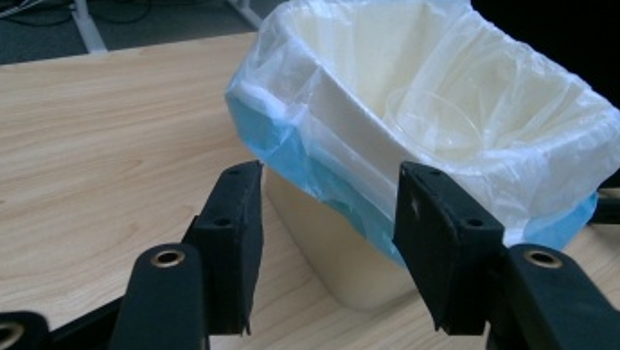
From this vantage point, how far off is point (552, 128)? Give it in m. 0.244 m, roughly.
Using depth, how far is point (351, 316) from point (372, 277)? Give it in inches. Just about 1.7 in.
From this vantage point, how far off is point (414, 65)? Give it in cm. Maybe 31.3 cm.
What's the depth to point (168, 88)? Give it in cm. Around 38.9 cm.
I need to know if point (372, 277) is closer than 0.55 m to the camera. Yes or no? Yes.
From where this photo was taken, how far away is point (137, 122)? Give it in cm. Its depth is about 34.6 cm.
